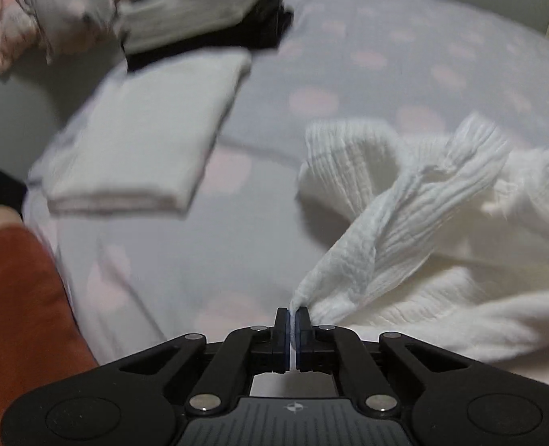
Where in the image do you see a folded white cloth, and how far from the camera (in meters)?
(147, 140), 0.345 meters

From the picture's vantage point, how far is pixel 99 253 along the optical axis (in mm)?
298

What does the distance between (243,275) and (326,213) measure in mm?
100

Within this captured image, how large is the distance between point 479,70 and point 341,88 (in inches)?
13.03

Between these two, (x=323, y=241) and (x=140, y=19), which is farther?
(x=140, y=19)

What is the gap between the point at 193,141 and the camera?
13.11 inches

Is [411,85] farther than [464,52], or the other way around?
[464,52]

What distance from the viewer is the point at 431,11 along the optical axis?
26.79 inches

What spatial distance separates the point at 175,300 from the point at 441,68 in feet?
1.873

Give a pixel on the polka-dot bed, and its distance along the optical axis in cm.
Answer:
(333, 75), 43.9 cm

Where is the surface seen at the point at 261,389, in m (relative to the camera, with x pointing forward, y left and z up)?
(0.210, 0.012, -0.130)

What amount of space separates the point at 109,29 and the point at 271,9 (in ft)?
3.621

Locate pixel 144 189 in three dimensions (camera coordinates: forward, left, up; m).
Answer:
(0.301, 0.141, 0.038)

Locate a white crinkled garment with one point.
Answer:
(474, 216)

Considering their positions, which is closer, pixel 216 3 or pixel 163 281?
pixel 163 281

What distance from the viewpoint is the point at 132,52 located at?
49.2 centimetres

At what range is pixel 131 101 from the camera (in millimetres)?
412

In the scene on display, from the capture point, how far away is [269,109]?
0.401 meters

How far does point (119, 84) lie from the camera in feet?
1.530

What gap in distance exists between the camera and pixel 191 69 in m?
0.441
